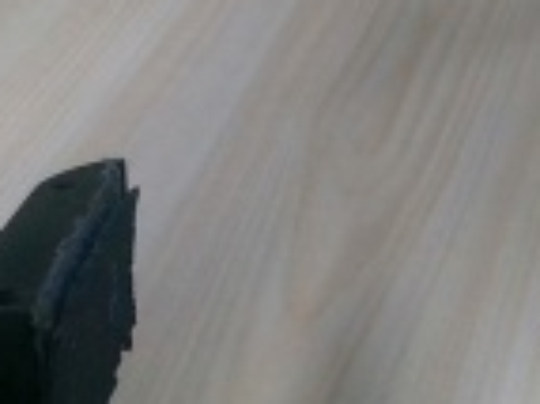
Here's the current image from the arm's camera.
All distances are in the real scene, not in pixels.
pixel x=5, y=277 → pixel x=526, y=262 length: 14.3 cm
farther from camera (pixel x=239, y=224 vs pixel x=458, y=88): pixel x=458, y=88
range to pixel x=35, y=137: 20.1 cm
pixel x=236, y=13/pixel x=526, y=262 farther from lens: pixel x=236, y=13
